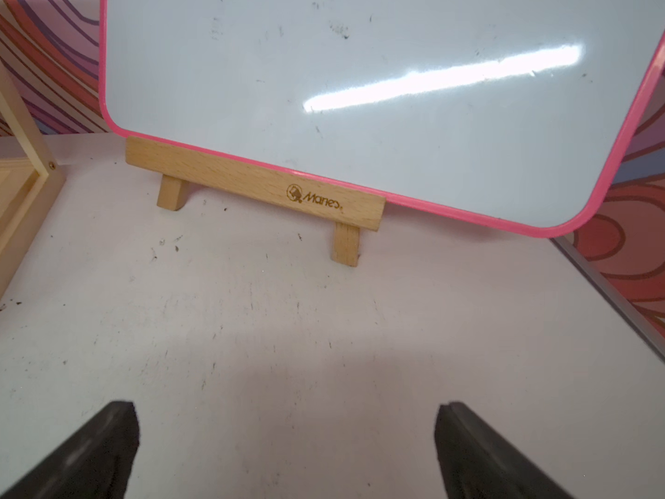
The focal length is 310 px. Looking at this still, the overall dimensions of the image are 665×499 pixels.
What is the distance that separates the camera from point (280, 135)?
21.1cm

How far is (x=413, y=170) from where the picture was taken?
203 millimetres

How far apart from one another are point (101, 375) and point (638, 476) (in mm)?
277

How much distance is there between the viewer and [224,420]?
15.8 cm

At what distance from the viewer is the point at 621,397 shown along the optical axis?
200 millimetres

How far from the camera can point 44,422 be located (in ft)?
0.466

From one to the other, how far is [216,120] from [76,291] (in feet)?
0.484

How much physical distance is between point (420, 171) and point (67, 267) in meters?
0.253

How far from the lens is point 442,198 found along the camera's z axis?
20.6cm

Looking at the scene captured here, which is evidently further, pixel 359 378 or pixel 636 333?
pixel 636 333

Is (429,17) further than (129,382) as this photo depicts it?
Yes

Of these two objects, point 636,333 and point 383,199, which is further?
point 636,333

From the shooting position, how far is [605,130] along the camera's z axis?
0.184 m

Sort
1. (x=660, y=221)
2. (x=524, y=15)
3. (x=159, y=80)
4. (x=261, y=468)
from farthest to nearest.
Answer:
(x=660, y=221), (x=159, y=80), (x=524, y=15), (x=261, y=468)

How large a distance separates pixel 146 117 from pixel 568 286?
338 millimetres

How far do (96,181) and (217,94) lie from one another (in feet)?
0.522

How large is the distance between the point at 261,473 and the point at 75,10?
0.429 m

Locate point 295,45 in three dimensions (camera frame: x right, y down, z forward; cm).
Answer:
(-2.5, -12.2, 19.6)

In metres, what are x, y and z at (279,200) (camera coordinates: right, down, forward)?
(-0.037, -0.030, 0.202)

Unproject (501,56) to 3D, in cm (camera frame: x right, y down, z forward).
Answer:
(9.1, -9.9, 18.3)

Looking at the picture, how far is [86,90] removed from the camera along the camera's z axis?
0.331 m

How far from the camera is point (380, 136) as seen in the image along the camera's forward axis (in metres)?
0.201

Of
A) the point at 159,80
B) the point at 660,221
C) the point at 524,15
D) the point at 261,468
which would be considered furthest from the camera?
the point at 660,221
